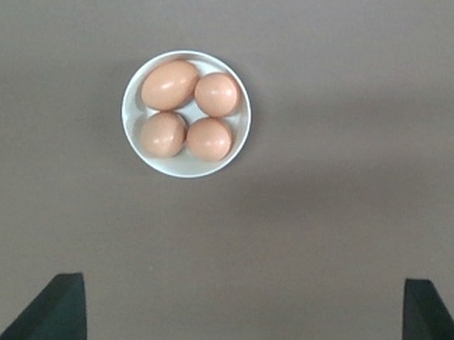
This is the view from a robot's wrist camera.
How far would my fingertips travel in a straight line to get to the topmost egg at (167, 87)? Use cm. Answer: Distance is 36.4 cm.
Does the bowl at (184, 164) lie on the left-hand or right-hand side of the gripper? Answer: Easy: left.
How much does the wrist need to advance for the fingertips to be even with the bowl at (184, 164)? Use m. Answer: Approx. 0.354 m.
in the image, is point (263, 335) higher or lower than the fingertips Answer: Point (263, 335) is lower in the image.
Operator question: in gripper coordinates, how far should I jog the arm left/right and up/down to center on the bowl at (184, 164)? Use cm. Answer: It's 8.3 cm left and 5.0 cm down in the gripper's frame.
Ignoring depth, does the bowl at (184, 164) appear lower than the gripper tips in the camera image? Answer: No.
